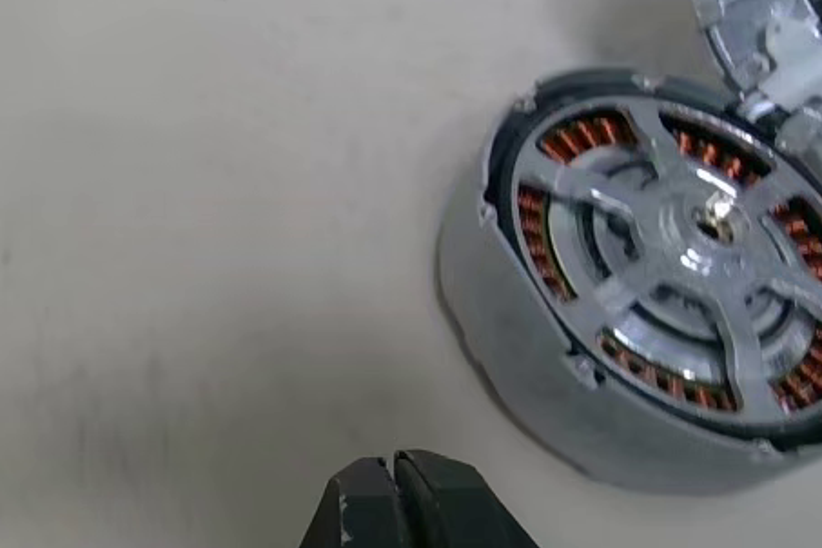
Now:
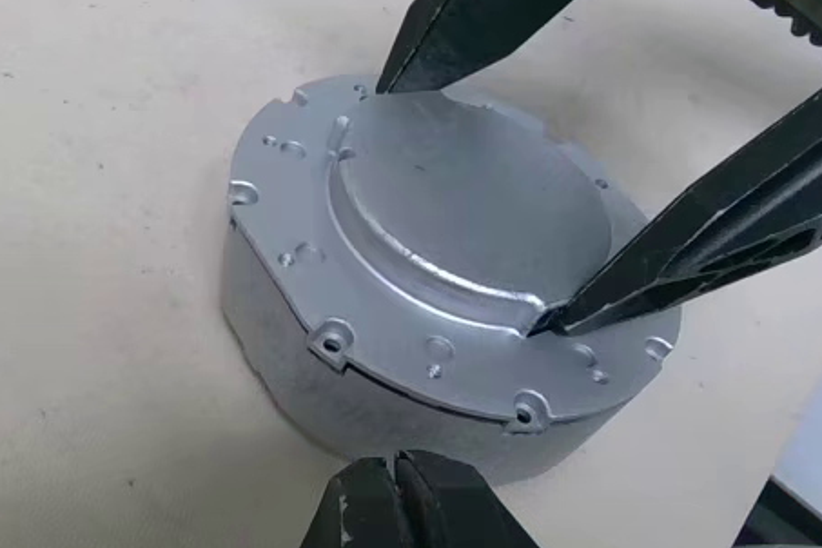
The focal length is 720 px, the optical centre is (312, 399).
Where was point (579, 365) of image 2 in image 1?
moved
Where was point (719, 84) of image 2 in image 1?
out of view
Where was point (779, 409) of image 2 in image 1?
out of view
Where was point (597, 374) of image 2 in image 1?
moved
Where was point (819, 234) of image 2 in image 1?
out of view
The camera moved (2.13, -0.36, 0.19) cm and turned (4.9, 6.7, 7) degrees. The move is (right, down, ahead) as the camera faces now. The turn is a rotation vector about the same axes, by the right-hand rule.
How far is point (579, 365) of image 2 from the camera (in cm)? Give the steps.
In image 1: it moved, so can't triangulate
Estimated depth ≈ 12.3 cm
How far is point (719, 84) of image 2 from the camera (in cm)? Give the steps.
In image 1: out of view, so can't triangulate
Estimated depth ≈ 26.8 cm
